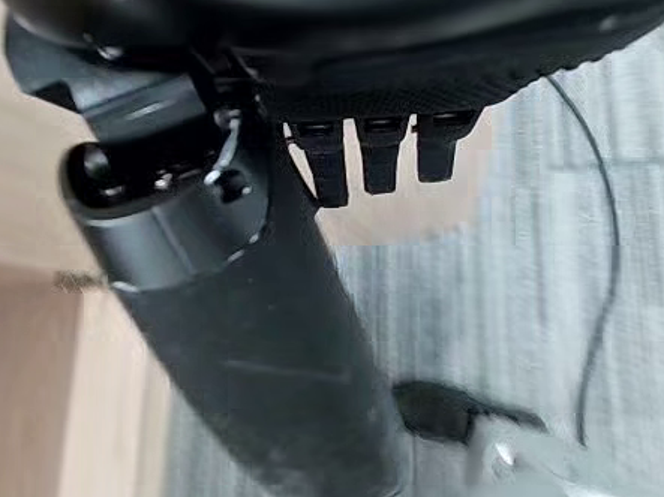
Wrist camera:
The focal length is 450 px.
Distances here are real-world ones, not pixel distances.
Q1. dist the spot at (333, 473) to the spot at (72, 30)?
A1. 3.7 inches

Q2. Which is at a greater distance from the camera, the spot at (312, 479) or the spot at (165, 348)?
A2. the spot at (312, 479)

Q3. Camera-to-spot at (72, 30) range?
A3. 1.9 inches

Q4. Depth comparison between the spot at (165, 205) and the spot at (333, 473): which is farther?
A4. the spot at (333, 473)

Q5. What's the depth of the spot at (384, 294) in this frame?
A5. 24.3 inches

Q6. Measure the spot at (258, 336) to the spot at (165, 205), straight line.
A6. 1.1 inches

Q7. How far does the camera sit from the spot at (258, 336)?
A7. 2.9 inches

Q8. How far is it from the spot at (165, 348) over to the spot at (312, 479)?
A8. 1.9 inches

